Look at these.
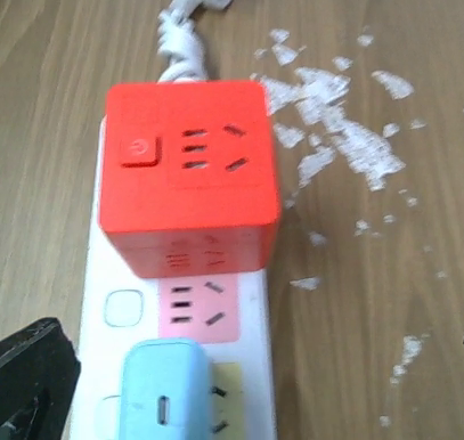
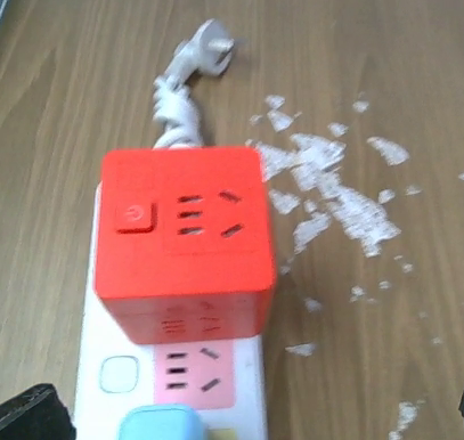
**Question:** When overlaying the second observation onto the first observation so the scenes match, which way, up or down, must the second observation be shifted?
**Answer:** up

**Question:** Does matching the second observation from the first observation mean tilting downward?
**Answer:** no

